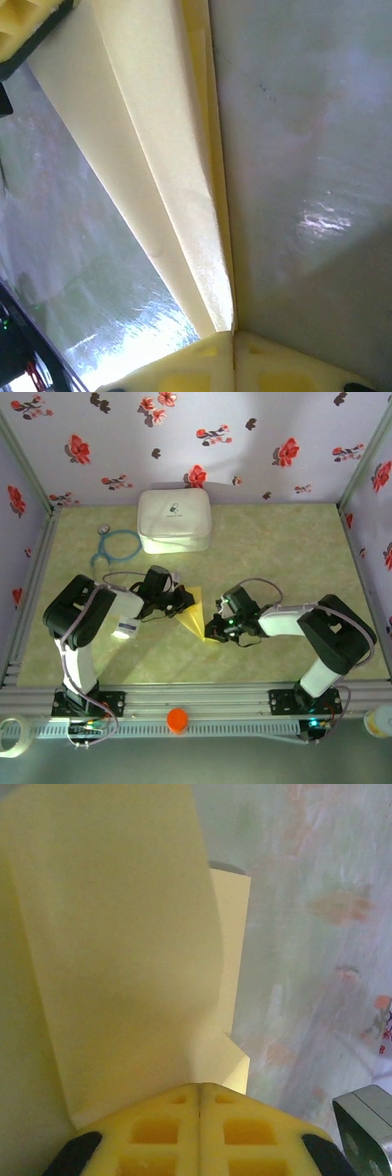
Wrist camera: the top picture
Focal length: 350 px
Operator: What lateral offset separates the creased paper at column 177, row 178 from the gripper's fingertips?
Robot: 1.4 cm left
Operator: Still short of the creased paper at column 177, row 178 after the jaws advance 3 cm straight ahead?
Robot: no
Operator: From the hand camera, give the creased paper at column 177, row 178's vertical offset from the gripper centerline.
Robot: 4.4 cm up
